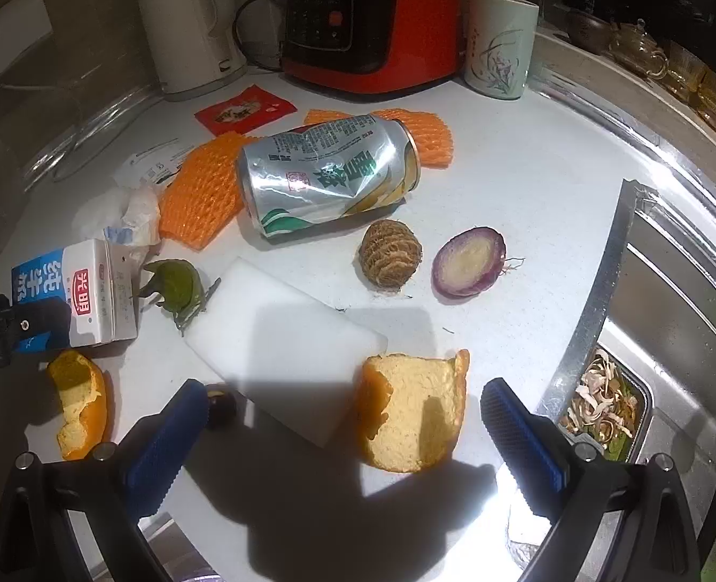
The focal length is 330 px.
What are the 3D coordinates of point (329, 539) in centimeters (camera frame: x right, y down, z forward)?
(-1.2, 11.8, 12.3)

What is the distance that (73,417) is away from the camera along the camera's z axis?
131 millimetres

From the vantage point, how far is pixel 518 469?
3.07 inches

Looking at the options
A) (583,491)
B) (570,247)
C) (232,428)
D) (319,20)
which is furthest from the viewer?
(319,20)

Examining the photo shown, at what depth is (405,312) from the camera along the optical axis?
187 mm

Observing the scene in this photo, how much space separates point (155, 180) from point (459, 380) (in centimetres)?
30.2

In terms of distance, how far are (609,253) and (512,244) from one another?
0.095 m

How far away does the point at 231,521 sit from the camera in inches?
4.98

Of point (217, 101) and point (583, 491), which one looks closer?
point (583, 491)

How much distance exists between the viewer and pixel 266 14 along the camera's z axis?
34.4cm

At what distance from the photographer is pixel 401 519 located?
5.03 inches

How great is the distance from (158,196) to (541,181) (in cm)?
32.1

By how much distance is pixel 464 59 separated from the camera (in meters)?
0.341

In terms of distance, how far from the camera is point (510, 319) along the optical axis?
0.181m

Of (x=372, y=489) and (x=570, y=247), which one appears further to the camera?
(x=570, y=247)

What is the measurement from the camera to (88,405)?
0.134 m

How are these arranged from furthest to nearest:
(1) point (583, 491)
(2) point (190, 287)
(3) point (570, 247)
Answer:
(3) point (570, 247)
(2) point (190, 287)
(1) point (583, 491)

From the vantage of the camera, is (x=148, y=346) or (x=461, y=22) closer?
(x=148, y=346)

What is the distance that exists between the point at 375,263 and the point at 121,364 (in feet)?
0.580

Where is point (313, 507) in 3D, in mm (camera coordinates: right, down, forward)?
(-20, 104, 132)

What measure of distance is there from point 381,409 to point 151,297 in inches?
6.89

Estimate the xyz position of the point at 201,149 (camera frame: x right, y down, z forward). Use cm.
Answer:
(-13.3, -12.1, 24.0)

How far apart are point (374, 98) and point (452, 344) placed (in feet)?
0.982
